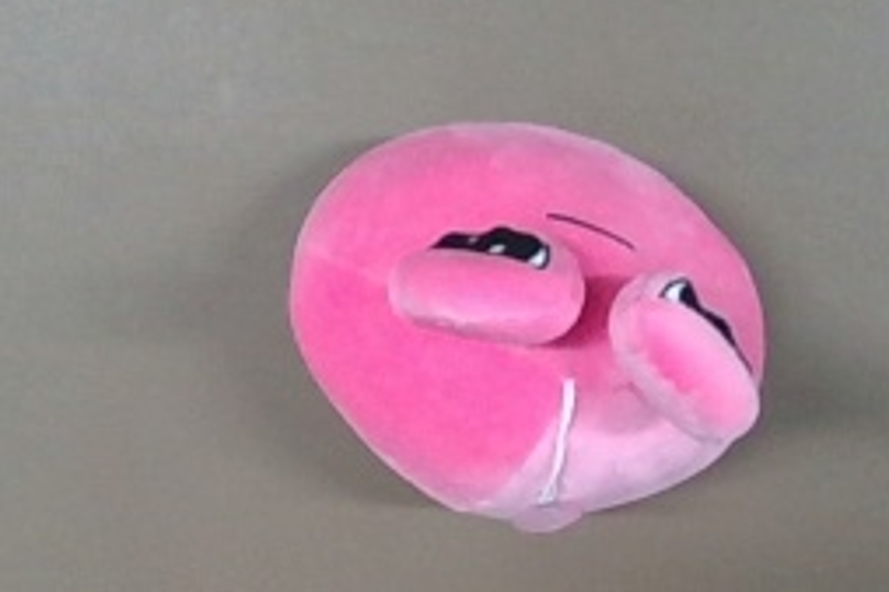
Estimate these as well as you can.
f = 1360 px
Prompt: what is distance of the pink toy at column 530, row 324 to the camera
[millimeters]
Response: 419 millimeters

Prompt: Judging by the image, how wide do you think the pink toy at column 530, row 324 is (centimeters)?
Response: 17.2 centimeters

